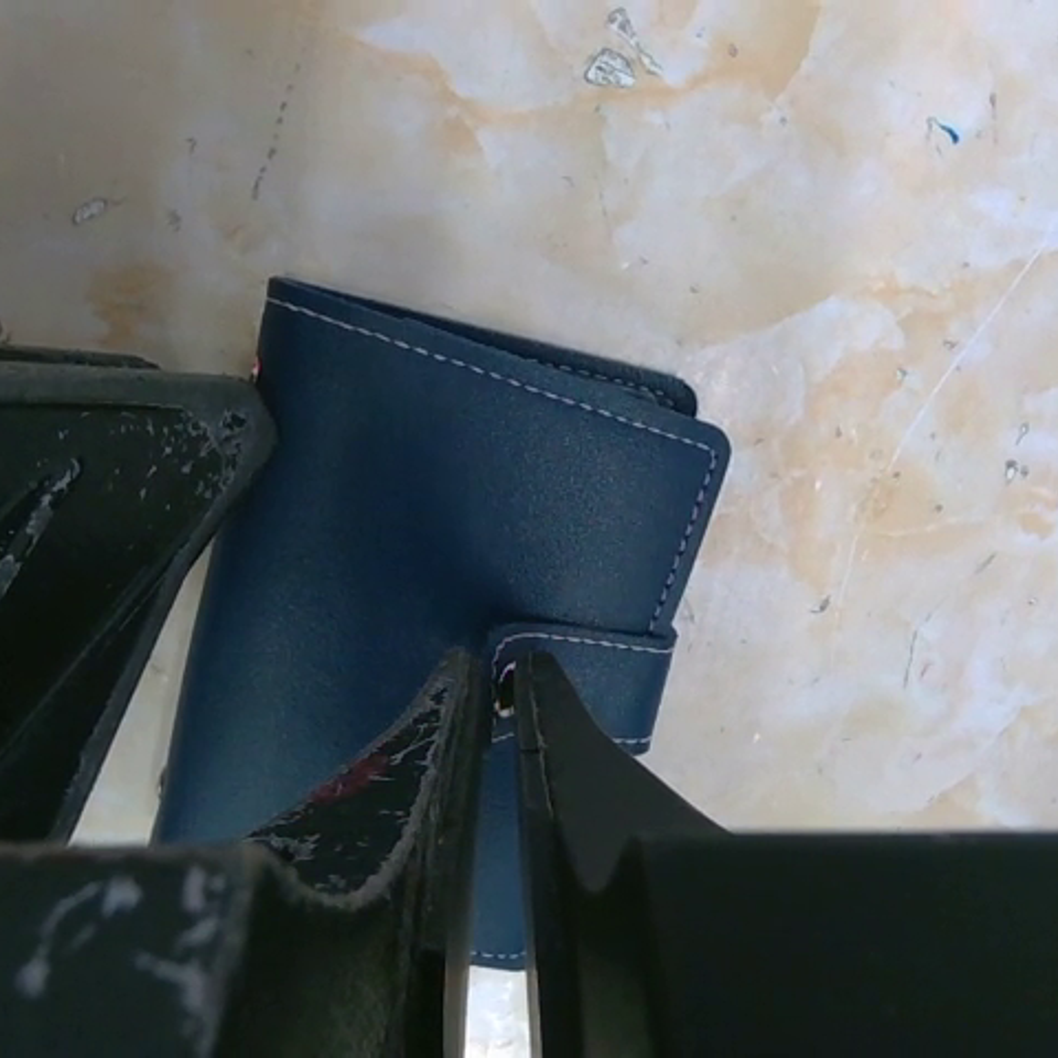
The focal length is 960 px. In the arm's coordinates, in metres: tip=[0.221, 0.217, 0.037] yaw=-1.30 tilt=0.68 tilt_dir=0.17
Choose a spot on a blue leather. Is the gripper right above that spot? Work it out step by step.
Blue leather: pixel (470, 516)
Spot straight below the gripper: (497, 644)
Gap right in the picture ≈ -0.005 m
Gap up in the picture ≈ 0.021 m
Picture right, in the arm's axes = (cos(yaw), sin(yaw)) = (cos(-1.30), sin(-1.30)) = (0.267, -0.964)
Picture up, in the arm's axes = (-sin(yaw), cos(yaw)) = (0.964, 0.267)
Move = gap right · picture right + gap up · picture up = -0.005 · (0.267, -0.964) + 0.021 · (0.964, 0.267) = (0.019, 0.010) m
Goal = tip + move = (0.221, 0.217) + (0.019, 0.010) = (0.240, 0.227) m
Distance to move = √(0.019² + 0.010²) = 0.021 m
Lined up (within 0.02 m)? 0.021 ≥ 0.02, so no
